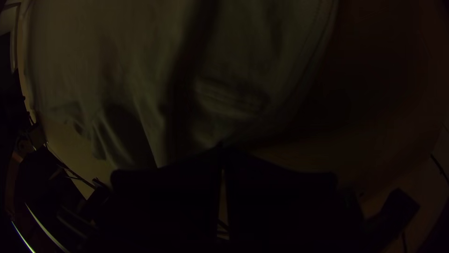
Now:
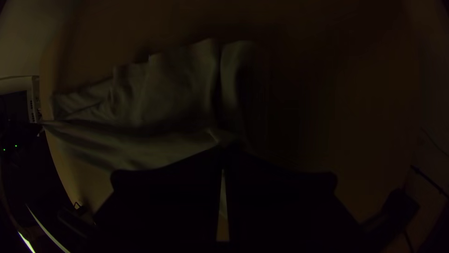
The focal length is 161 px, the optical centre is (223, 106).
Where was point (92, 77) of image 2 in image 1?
out of view
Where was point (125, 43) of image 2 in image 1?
out of view
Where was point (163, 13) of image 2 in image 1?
out of view
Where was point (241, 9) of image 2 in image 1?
out of view
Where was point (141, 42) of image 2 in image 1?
out of view
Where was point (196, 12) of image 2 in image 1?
out of view
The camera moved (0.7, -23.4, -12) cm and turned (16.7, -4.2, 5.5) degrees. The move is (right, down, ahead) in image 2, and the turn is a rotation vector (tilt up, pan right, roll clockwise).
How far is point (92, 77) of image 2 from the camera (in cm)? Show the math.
Same point in image 1: out of view, so can't triangulate
Depth by eye ≈ 21.9 cm
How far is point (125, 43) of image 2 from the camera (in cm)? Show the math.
Same point in image 1: out of view, so can't triangulate
Depth by eye ≈ 19.3 cm
